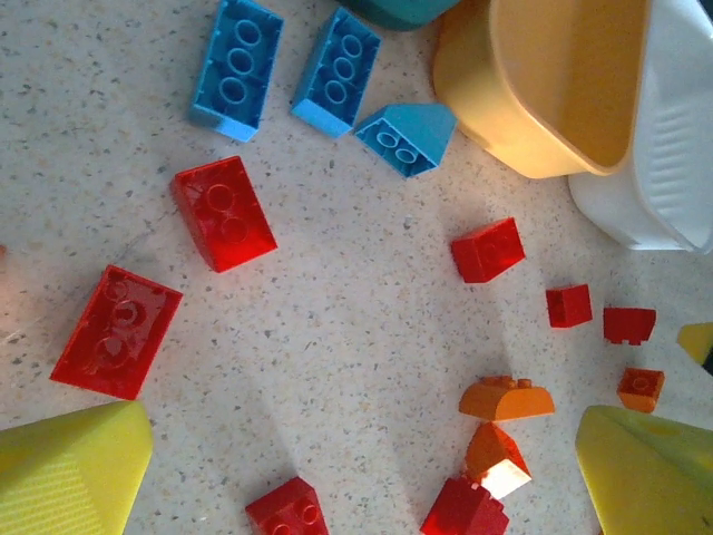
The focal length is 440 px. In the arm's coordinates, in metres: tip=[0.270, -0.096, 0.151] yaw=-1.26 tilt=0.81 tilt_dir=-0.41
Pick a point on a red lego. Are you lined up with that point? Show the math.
Red lego: at (113, 346)
Where the gripper would land, going straight down: (198, 362)
Error right in the picture ≈ -0.039 m
Error up in the picture ≈ 0.010 m
Picture right, in the arm's axes = (cos(yaw), sin(yaw)) = (cos(-1.26), sin(-1.26)) = (0.306, -0.952)
Picture up, in the arm's axes = (-sin(yaw), cos(yaw)) = (0.952, 0.306)
Move = error right * picture right + error up * picture up = -0.039 * (0.306, -0.952) + 0.010 * (0.952, 0.306) = (-0.002, 0.040) m
Goal = tip + move = (0.270, -0.096) + (-0.002, 0.040) = (0.268, -0.056) m
Distance to move = sqrt((-0.002)^2 + 0.040^2) = 0.040 m
Lined up (within 0.02 m)? 0.040 >= 0.02, so no
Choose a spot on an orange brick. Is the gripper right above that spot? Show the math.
Orange brick: at (640, 387)
Where the gripper would land, going straight down: (198, 362)
Error right in the picture ≈ 0.393 m
Error up in the picture ≈ -0.044 m
Picture right, in the arm's axes = (cos(yaw), sin(yaw)) = (cos(-1.26), sin(-1.26)) = (0.306, -0.952)
Picture up, in the arm's axes = (-sin(yaw), cos(yaw)) = (0.952, 0.306)
Move = error right * picture right + error up * picture up = 0.393 * (0.306, -0.952) + (-0.044) * (0.952, 0.306) = (0.078, -0.388) m
Goal = tip + move = (0.270, -0.096) + (0.078, -0.388) = (0.348, -0.484) m
Distance to move = sqrt(0.078^2 + (-0.388)^2) = 0.396 m
Lined up (within 0.02 m)? 0.396 >= 0.02, so no
